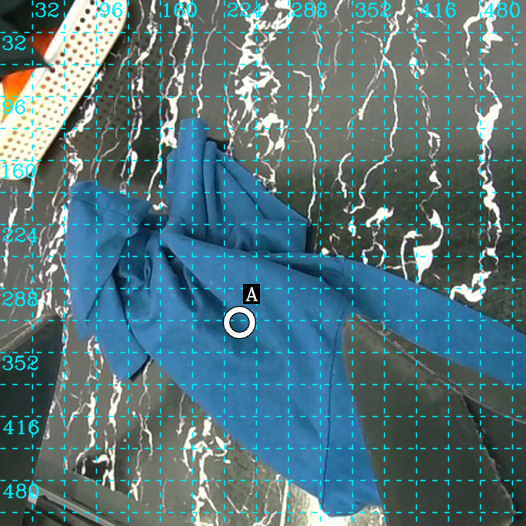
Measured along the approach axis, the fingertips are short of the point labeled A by 14.8 centimeters.
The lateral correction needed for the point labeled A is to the right.
